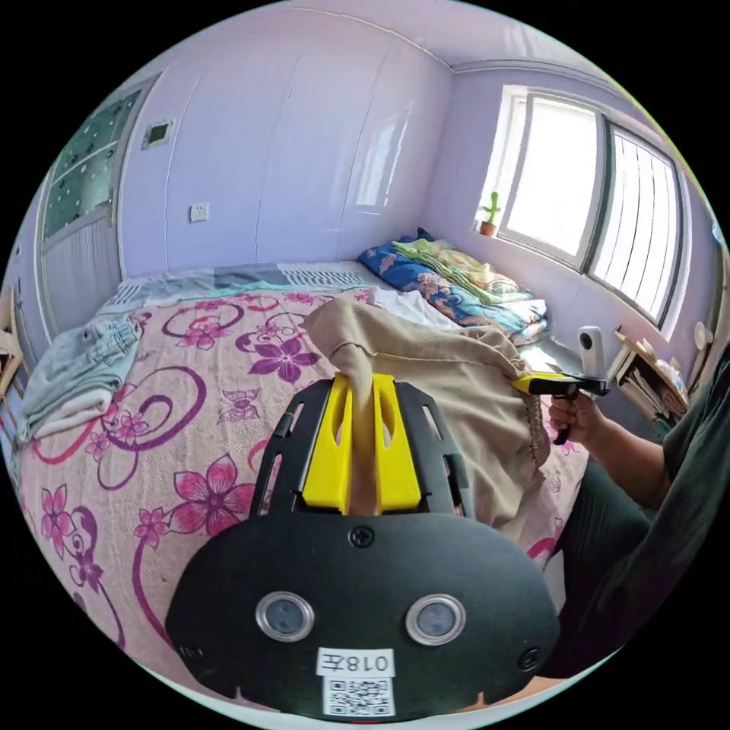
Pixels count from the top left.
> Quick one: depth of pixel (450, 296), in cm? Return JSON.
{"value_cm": 135.0}
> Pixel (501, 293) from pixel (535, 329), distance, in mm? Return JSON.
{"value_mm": 378}
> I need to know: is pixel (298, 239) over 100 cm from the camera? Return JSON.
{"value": true}
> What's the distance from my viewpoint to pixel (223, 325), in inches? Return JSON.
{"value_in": 29.9}
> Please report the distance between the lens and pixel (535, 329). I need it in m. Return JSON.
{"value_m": 1.295}
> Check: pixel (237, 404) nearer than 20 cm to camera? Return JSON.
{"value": false}
